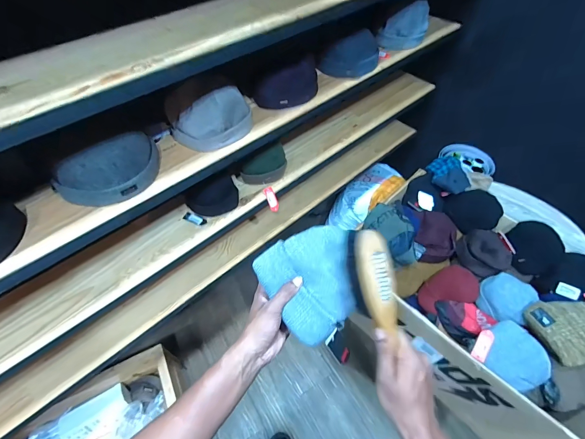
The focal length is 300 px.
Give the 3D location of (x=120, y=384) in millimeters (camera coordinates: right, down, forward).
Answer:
(-674, 644, 1191)

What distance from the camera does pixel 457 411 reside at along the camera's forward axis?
898 millimetres

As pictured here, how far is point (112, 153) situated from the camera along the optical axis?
1.833 feet

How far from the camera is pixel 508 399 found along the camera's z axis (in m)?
0.715

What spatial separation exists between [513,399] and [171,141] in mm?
1001

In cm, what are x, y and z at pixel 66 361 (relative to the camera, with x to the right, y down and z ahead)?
(-63.8, 40.1, 86.1)

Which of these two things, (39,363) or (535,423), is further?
(39,363)

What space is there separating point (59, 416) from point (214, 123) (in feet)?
4.080

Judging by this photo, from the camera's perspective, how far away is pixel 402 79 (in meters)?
1.280

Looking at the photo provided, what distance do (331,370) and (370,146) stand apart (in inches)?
42.06

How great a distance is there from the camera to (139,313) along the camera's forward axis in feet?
3.111

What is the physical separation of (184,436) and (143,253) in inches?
21.10

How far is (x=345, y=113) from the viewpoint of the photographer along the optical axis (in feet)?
3.867

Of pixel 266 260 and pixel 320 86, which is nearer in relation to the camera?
pixel 266 260

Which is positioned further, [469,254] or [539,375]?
[469,254]

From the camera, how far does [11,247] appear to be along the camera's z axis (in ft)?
1.839

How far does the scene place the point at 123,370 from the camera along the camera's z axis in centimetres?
118.4

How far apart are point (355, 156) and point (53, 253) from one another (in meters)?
1.144

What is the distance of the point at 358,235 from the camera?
0.397 metres

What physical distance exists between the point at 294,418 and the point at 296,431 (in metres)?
0.051

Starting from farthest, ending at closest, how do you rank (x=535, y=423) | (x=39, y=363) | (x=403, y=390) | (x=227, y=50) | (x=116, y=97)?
(x=39, y=363), (x=535, y=423), (x=227, y=50), (x=116, y=97), (x=403, y=390)

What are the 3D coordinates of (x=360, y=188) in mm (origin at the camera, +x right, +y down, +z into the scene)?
(368, -170, 1659)

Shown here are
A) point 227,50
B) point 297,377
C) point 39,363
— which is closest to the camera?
point 227,50
